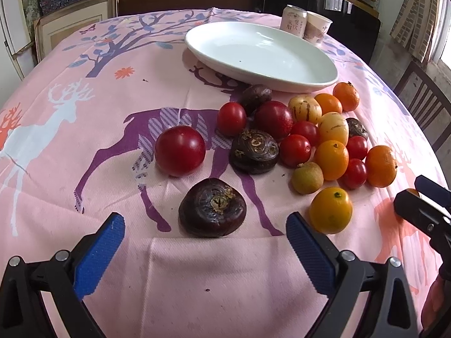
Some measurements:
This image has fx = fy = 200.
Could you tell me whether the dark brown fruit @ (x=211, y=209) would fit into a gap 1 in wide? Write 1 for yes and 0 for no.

0

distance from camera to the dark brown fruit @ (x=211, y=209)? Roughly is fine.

About 5 in.

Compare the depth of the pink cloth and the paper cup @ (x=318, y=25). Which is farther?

The paper cup is deeper.

